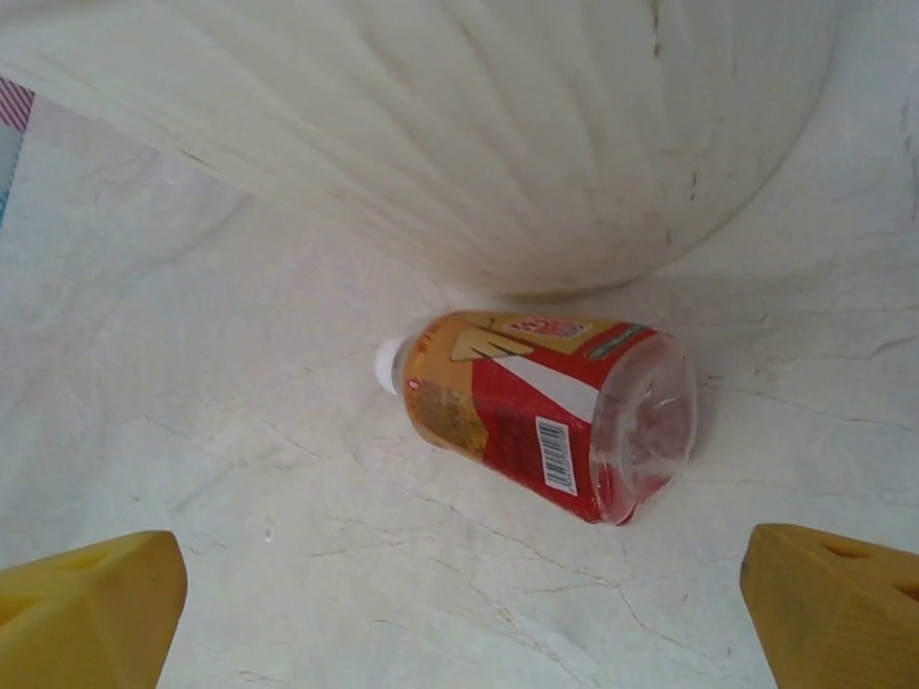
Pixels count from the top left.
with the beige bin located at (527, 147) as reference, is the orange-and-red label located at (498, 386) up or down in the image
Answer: down
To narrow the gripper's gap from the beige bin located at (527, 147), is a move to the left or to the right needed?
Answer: right
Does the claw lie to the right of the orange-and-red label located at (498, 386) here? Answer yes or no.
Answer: no
